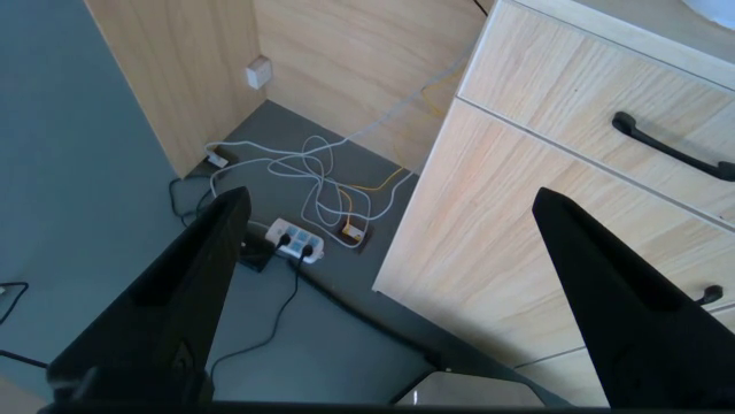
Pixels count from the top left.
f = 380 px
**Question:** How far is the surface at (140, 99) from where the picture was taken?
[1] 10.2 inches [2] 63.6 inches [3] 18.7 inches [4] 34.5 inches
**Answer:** 4

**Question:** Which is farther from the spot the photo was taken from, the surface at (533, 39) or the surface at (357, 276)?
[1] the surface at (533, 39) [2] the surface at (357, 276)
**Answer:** 2

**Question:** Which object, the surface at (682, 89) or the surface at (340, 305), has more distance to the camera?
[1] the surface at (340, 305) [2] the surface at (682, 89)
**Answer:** 1

